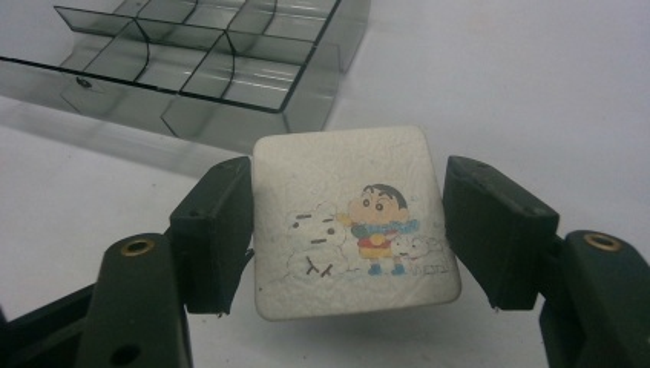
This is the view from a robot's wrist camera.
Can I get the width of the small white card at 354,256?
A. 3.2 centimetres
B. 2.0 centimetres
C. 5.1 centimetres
C. 5.1 centimetres
